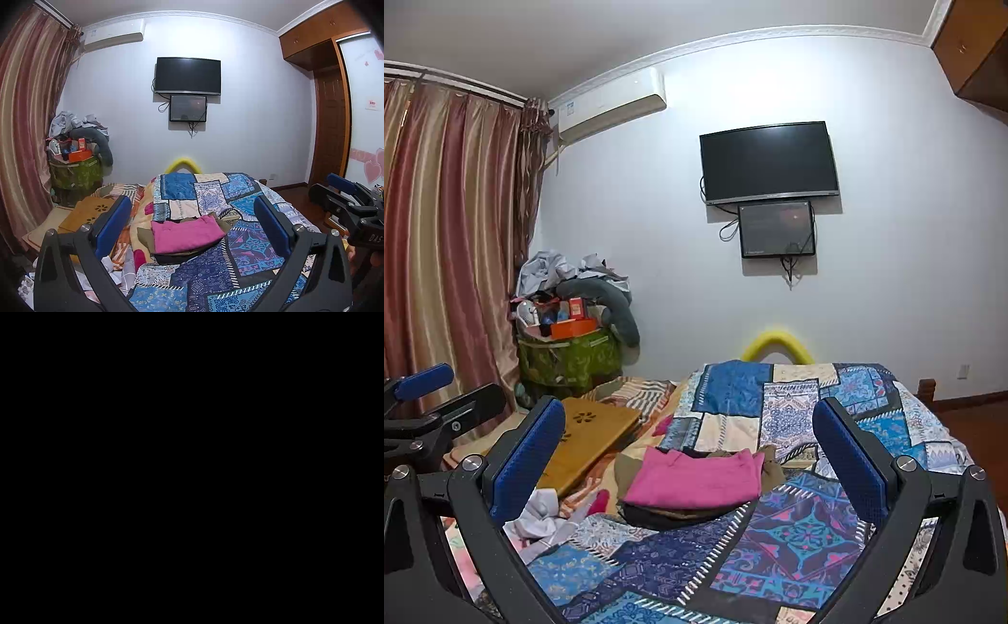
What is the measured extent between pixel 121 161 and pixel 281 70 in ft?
8.29

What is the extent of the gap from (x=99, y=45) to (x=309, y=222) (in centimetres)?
266.5

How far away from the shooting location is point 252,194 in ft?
2.67

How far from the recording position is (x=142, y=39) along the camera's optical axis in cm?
133.9

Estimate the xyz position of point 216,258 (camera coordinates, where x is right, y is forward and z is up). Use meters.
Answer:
(0.073, 0.358, -0.309)

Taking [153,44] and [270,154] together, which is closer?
[153,44]

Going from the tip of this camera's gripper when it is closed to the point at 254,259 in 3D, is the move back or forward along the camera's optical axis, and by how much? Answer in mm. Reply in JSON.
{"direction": "forward", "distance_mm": 185}

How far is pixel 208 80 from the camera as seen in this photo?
1493 mm

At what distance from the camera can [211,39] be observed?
1.44 metres

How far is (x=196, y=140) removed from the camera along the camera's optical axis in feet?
5.54

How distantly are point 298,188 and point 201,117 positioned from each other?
2024mm

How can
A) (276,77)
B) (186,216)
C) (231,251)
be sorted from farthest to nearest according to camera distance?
(276,77), (186,216), (231,251)

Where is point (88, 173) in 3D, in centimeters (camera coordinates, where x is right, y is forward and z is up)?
(-106.2, 122.6, -19.1)

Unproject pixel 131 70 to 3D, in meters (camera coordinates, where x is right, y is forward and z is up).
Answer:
(-0.727, 1.429, 0.992)

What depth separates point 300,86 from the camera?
5.569 ft

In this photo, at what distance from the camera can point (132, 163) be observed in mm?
1650

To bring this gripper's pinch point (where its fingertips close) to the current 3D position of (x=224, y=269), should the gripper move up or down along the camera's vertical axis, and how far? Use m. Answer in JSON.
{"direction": "down", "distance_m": 0.271}

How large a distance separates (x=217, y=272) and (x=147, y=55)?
196.1 centimetres

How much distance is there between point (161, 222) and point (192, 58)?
1.62m

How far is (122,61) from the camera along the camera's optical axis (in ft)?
4.54

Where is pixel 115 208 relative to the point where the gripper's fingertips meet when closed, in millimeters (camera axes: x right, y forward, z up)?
(-56, -38, -4)

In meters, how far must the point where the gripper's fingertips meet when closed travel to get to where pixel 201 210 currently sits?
0.70

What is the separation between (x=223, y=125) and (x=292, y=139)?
3.806ft

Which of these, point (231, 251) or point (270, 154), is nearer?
point (231, 251)

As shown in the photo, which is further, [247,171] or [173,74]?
[247,171]

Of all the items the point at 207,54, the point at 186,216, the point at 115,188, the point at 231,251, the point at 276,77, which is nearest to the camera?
the point at 231,251

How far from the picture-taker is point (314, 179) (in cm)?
183.3
